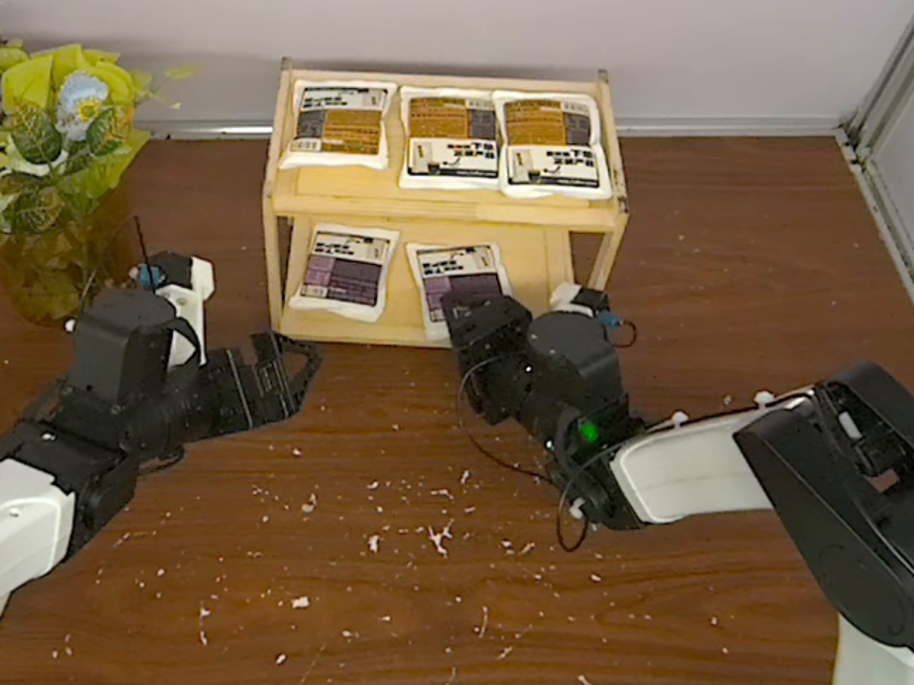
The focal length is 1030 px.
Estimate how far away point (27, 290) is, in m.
1.055
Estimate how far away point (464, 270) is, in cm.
106.7
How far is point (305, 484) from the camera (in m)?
0.956
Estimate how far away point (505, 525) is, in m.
0.921
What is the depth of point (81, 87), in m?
0.924
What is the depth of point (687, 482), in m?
0.669
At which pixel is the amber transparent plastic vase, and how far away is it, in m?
(53, 253), 1.079 m
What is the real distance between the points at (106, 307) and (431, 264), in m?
0.464
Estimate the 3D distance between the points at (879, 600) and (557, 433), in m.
0.282
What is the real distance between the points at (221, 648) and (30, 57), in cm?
57.2
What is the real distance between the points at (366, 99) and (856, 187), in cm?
64.5
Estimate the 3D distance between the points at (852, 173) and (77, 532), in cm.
101.0
